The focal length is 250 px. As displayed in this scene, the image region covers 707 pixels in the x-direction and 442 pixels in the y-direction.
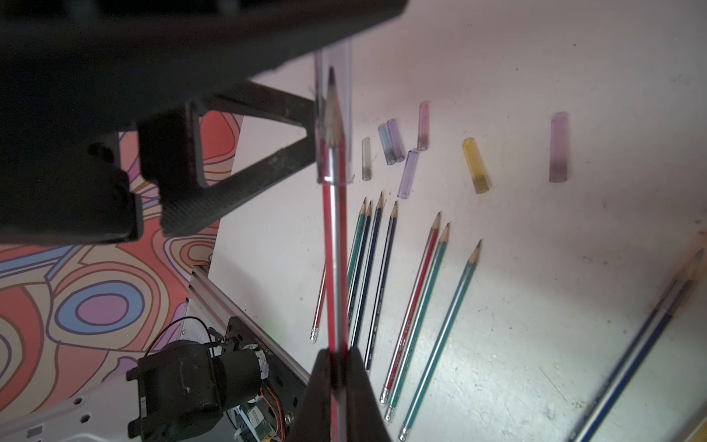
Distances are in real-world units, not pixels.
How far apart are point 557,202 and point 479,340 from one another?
0.388 ft

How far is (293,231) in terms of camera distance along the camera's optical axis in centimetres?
37.0

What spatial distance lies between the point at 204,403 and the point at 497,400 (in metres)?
0.291

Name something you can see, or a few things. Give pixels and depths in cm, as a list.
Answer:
- red pencil (333,249): 8.2 cm

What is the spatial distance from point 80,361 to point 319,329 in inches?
19.91

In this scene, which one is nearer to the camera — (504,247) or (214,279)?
(504,247)

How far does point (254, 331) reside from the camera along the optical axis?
0.389 metres

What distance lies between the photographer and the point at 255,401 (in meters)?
0.343

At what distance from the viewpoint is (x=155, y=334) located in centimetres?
54.3

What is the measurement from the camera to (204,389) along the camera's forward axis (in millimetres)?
282

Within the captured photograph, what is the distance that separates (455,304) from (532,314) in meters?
0.054

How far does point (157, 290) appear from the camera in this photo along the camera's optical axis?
52.6cm

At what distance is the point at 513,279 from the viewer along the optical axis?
19.7 cm

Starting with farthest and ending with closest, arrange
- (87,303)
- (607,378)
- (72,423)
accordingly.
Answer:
(87,303)
(72,423)
(607,378)

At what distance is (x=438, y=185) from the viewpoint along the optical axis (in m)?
0.247

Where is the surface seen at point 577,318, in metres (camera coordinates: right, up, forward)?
(0.164, -0.063, 0.172)

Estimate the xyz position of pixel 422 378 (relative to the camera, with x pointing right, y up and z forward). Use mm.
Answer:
(74, -133, 225)

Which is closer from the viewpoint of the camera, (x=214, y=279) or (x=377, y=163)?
(x=377, y=163)
